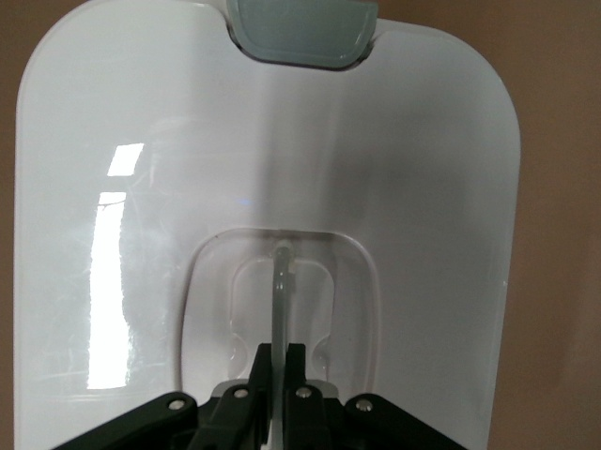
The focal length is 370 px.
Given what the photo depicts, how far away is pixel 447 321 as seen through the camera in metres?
0.24

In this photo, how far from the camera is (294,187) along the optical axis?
21.8 cm

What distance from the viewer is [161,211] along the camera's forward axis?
0.21 m

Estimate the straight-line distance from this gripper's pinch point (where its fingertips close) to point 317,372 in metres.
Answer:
0.07

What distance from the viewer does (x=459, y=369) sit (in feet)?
0.81

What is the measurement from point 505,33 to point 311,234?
0.931 ft

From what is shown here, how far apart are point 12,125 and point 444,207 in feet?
1.07

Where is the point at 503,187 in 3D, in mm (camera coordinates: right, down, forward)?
(132, -28, 239)

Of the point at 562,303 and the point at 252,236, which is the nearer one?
the point at 252,236

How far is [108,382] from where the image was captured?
0.21 meters

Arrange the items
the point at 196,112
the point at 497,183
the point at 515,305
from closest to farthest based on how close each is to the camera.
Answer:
the point at 196,112 → the point at 497,183 → the point at 515,305

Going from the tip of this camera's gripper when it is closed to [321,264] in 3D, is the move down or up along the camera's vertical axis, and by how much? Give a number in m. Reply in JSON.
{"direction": "up", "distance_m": 0.040}

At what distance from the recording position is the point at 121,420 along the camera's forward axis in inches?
4.03

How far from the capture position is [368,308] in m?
0.23

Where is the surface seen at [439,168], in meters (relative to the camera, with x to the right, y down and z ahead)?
(0.086, -0.039, 0.230)

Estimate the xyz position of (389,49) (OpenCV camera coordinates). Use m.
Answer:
(0.050, -0.106, 0.212)

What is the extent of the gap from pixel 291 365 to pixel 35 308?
155 millimetres

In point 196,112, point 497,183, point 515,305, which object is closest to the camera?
point 196,112

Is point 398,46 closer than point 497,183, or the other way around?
point 398,46

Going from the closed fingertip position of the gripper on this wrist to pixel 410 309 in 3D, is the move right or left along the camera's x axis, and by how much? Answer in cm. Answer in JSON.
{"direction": "right", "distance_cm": 8.1}

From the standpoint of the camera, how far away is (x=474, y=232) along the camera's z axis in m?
0.24

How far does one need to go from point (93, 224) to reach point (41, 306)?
53 millimetres

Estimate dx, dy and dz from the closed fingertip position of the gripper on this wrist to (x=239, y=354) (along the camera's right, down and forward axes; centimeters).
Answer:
(-2.7, 1.2, 4.8)

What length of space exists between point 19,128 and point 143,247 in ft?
0.29

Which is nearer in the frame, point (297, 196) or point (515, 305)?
point (297, 196)

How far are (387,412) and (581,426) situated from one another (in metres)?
0.45

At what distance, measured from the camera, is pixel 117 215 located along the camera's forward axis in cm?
20.7
